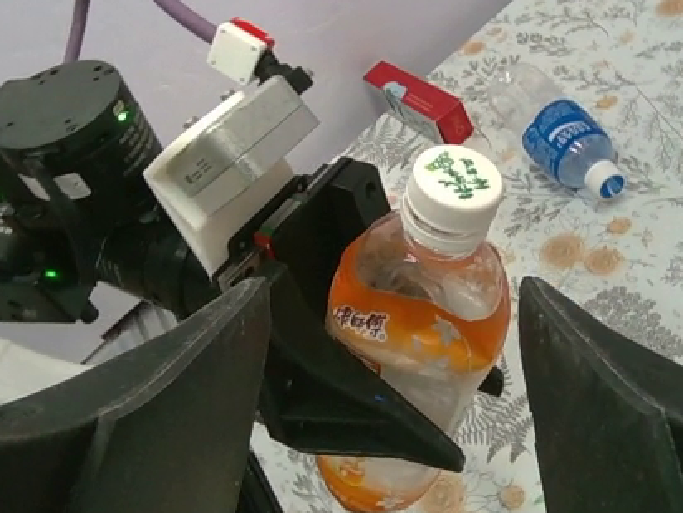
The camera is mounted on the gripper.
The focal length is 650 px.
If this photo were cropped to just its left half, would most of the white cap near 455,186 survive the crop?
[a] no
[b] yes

a

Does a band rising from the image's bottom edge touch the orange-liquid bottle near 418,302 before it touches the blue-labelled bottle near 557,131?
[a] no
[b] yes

b

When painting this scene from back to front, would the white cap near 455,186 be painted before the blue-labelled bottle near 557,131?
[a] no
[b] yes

a

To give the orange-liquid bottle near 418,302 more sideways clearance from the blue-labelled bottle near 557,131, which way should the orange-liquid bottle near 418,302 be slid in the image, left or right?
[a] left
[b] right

a

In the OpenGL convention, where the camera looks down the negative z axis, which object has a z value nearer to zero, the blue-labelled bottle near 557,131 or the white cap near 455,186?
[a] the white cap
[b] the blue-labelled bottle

a

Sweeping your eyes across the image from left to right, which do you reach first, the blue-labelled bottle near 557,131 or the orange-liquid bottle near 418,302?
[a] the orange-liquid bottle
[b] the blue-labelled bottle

a

